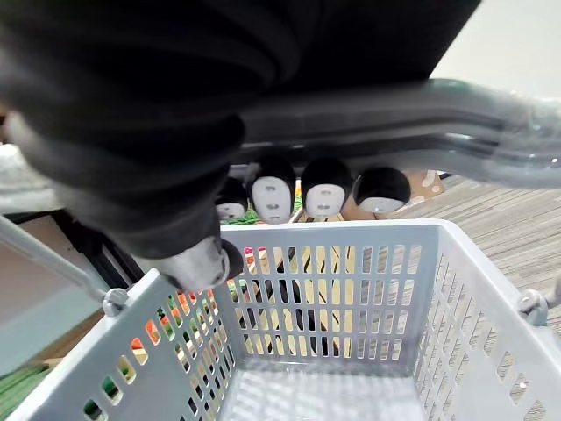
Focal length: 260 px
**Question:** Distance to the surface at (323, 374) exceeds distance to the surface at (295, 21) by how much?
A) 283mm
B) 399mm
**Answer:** A

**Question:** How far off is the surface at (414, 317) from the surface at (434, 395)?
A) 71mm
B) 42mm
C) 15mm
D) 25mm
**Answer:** A

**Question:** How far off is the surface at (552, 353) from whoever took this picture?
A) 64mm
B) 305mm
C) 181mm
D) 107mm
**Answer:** D

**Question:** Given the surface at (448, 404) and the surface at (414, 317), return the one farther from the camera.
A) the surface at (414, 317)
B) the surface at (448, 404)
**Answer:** A

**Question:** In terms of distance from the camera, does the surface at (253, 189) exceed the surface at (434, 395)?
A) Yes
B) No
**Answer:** B

